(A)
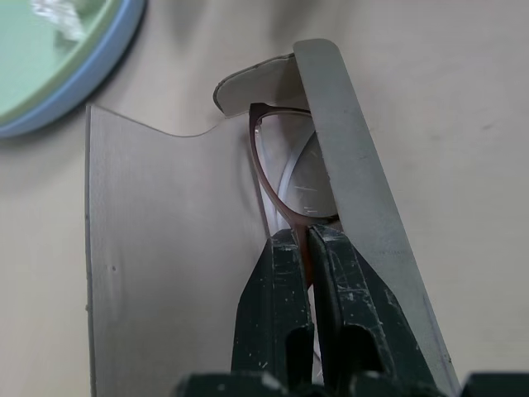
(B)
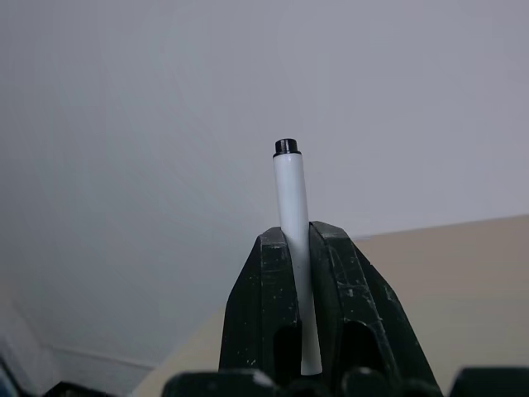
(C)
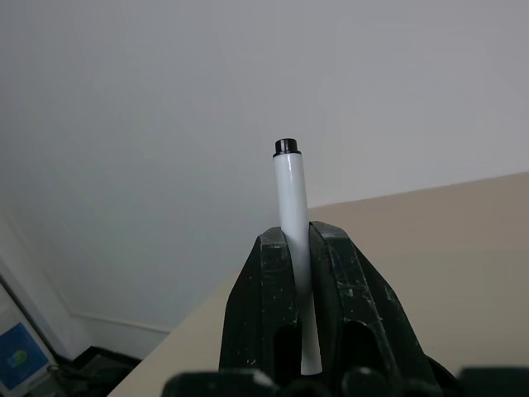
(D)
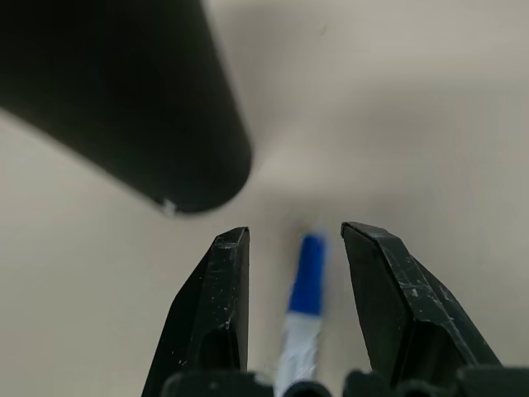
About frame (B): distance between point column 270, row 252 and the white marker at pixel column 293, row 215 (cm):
2
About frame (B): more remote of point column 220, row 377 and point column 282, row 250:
point column 282, row 250
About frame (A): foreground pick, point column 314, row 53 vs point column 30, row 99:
point column 314, row 53
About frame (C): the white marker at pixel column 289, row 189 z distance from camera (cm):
9
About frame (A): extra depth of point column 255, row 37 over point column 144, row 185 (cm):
4
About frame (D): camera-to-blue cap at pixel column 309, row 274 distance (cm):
13
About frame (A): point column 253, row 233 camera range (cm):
14
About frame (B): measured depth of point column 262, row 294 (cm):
6
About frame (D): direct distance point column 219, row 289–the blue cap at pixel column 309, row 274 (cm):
7
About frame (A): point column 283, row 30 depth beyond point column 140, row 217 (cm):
4
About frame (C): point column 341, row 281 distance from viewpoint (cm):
7
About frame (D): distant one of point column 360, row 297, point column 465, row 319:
point column 360, row 297
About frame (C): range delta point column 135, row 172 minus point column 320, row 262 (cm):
76
